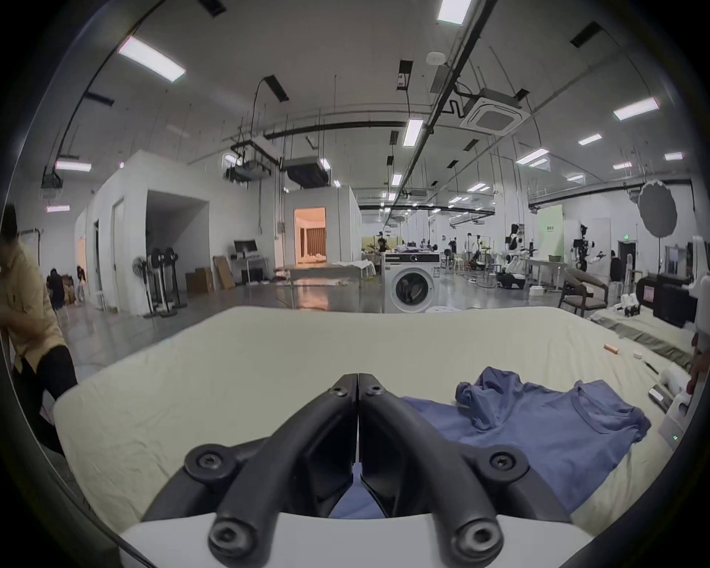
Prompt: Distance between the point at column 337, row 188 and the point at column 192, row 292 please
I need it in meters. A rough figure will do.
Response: 5.4 m

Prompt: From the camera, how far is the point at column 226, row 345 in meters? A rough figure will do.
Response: 0.6 m

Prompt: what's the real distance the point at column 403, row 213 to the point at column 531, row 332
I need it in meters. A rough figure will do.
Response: 8.0 m

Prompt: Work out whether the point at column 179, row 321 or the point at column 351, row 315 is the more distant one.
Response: the point at column 179, row 321

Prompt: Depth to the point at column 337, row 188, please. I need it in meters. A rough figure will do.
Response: 6.5 m

